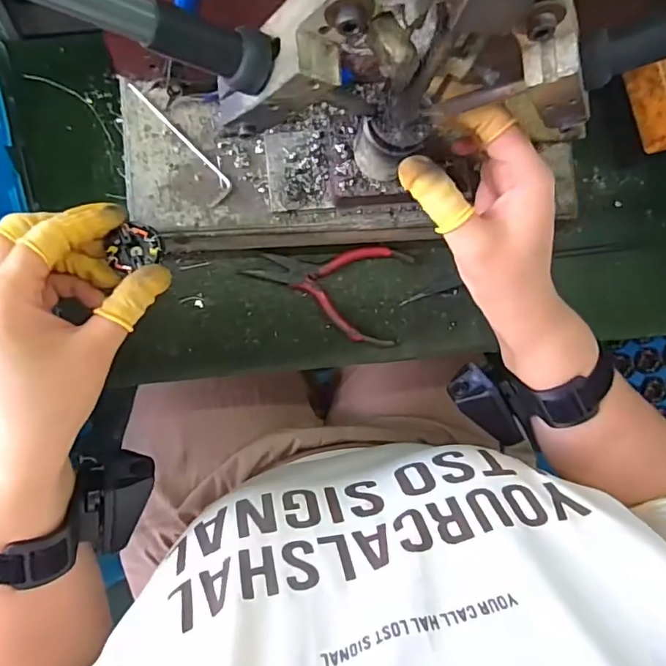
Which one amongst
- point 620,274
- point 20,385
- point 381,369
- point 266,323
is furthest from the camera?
point 381,369

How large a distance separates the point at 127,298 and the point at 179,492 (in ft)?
0.90

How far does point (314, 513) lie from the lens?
30.5cm

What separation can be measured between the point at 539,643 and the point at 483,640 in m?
0.02

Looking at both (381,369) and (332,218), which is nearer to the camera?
(332,218)

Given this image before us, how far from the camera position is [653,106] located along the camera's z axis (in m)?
0.36

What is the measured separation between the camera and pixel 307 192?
12.48 inches

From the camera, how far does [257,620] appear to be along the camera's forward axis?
24.3 cm

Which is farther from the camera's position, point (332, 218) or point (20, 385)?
point (332, 218)

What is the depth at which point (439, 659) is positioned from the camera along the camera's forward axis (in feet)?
0.72

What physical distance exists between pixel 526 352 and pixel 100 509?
0.27 metres

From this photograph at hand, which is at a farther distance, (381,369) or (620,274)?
(381,369)

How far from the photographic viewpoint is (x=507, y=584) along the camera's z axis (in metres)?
0.25

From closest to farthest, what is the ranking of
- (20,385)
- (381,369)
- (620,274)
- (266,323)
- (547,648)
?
(547,648), (20,385), (266,323), (620,274), (381,369)

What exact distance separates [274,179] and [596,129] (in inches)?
10.55

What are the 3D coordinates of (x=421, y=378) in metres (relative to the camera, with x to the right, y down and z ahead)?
(0.092, 0.047, 0.537)

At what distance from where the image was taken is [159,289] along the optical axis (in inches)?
10.83

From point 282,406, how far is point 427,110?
37.9cm

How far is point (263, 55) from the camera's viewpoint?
19.8cm

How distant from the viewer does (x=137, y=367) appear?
0.35m

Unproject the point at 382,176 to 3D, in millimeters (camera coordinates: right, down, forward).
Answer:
(29, -92, 301)

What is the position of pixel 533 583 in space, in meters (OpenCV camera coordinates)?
(0.095, 0.119, 0.243)

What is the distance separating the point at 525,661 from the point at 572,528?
0.08m
